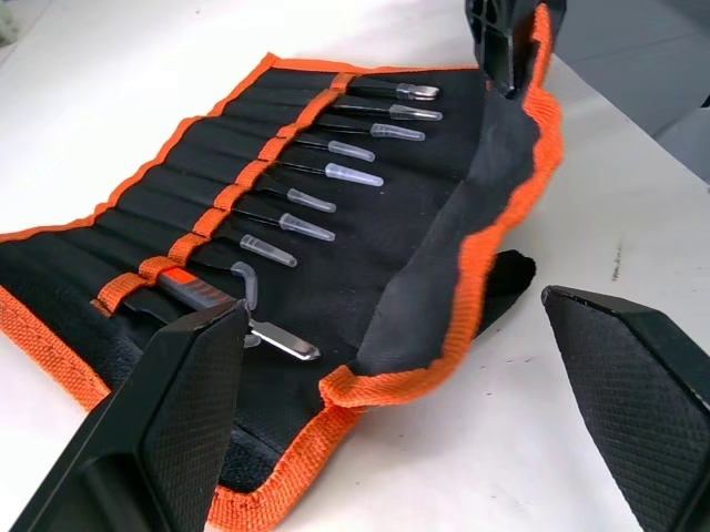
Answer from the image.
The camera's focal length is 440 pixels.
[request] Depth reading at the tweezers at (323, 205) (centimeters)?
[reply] Close to 17.7 cm.
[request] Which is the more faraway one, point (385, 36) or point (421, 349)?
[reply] Point (385, 36).
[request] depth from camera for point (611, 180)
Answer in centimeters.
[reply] The camera is 15.4 cm from point (611, 180).
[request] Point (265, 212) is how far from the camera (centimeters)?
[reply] I'd say 18.0 cm.
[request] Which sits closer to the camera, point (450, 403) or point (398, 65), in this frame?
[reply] I'd say point (450, 403).
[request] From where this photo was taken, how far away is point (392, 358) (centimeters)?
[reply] It's 11.8 cm away.
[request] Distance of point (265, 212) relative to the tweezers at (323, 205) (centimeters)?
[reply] Approximately 2.4 cm.
